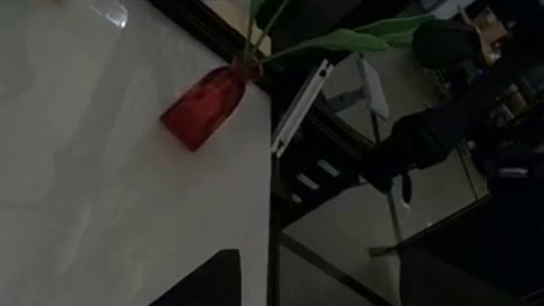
Estimate the real-world distance between the spot at (364, 243) and the spot at (5, 199). 232 cm
What is the Euclidean distance between the spot at (122, 91) and the spot at (288, 257)? 157 cm
Could you tell me how far apart the spot at (360, 209) and the spot at (122, 97) really are? 232 cm
Camera-to-spot at (364, 243) range? 253 cm
Estimate the distance from the camera to the spot at (122, 91). 51 cm
How far does the camera sit from the spot at (5, 199)? 35 cm
